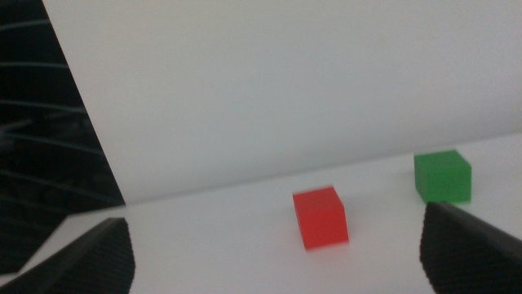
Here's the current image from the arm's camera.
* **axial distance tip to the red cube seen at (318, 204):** 24.9 centimetres
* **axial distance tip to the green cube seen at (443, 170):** 28.4 centimetres
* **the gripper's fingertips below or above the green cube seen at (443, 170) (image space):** below
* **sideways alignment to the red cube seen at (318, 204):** right 5.8 centimetres
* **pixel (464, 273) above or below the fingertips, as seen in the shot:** below
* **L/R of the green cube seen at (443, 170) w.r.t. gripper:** right
